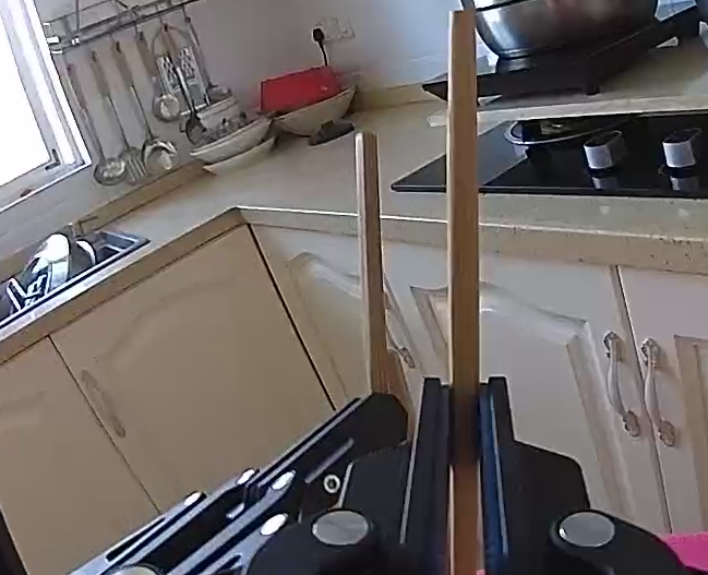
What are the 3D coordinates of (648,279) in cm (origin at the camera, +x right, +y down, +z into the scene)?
(25.9, -0.4, 55.5)

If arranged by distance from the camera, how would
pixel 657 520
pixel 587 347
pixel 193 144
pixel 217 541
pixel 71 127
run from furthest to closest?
pixel 193 144 > pixel 71 127 > pixel 657 520 > pixel 587 347 > pixel 217 541

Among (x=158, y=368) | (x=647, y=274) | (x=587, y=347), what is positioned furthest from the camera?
(x=158, y=368)

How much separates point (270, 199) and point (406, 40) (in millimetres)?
593

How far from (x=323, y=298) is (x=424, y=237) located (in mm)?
380

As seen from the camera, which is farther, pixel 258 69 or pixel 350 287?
pixel 258 69

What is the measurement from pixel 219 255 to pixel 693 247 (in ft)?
2.911

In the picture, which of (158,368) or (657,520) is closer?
(657,520)

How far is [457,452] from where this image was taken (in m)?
0.114

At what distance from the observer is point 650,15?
0.739 metres

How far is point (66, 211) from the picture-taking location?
61.91 inches

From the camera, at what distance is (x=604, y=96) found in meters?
0.663

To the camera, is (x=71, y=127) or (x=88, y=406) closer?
(x=88, y=406)

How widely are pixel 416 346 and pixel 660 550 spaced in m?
0.899

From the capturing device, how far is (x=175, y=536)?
0.188 m

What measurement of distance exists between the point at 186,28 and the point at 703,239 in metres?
1.516

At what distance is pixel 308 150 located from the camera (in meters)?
1.498

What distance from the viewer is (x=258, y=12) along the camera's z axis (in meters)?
1.736

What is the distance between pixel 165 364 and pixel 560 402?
715 mm

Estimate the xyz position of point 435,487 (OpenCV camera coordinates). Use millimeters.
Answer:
(11, 28, 92)

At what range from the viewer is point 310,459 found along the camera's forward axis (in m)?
0.182

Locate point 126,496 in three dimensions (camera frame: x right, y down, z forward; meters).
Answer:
(-0.433, 0.390, 1.164)

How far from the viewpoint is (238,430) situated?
1.282 metres
